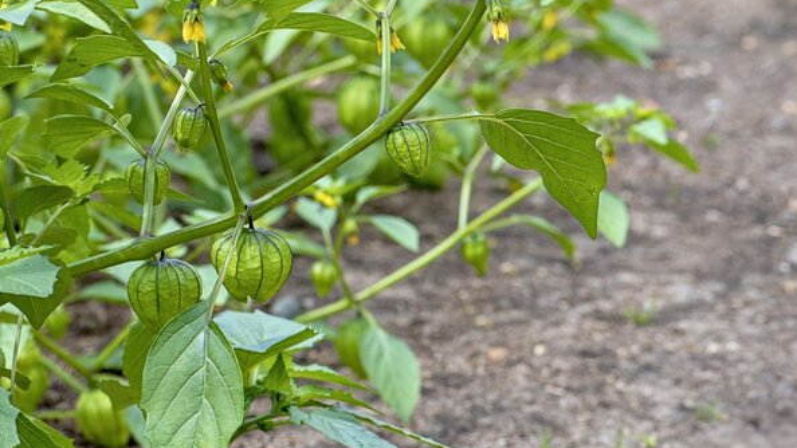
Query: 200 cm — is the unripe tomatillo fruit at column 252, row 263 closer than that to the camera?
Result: yes
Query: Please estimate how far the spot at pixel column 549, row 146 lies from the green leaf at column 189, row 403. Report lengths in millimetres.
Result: 199 mm
